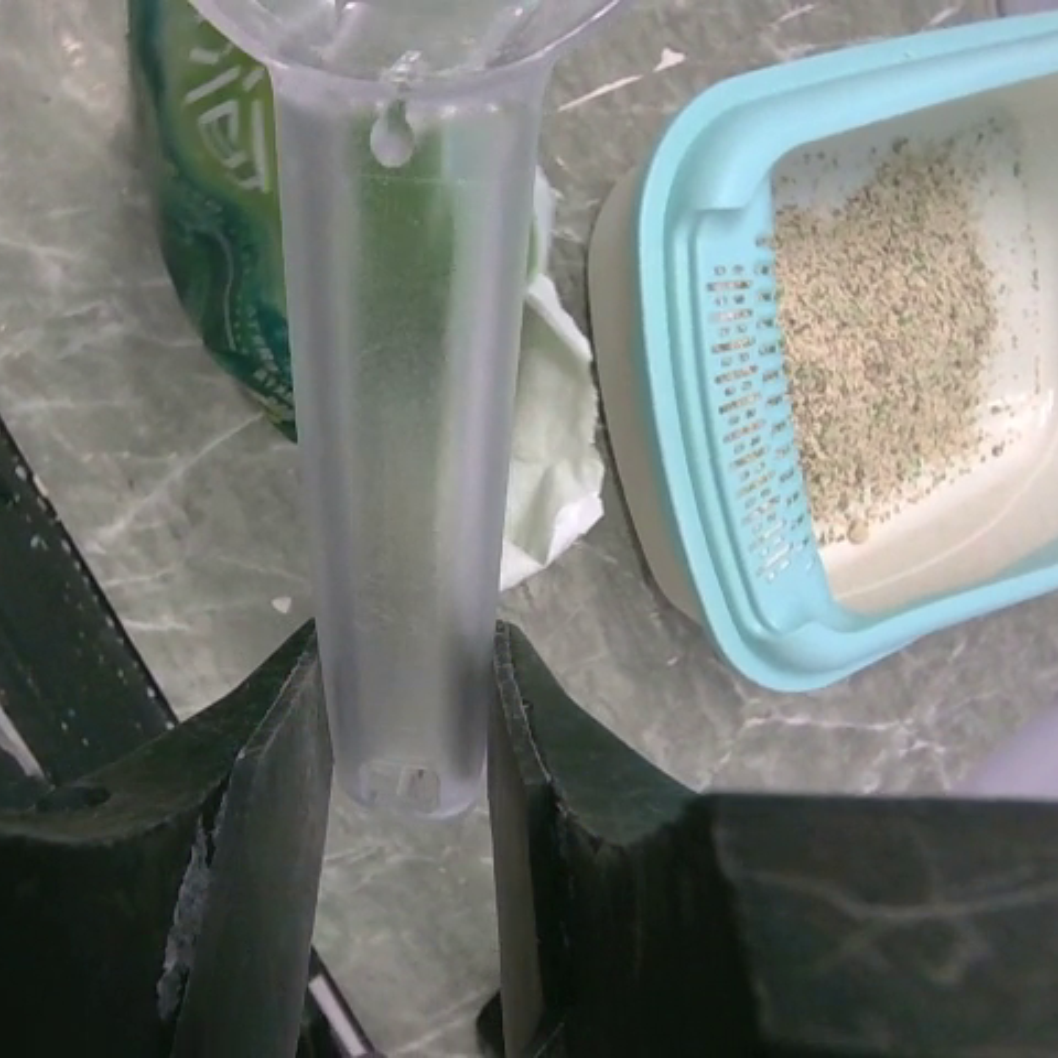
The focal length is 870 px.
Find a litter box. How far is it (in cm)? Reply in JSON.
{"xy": [1023, 523], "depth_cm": 59.6}
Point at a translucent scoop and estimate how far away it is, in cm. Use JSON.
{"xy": [415, 395], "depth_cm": 12.1}
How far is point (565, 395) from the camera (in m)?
0.256
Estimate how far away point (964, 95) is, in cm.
41.9
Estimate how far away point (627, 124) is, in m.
0.497
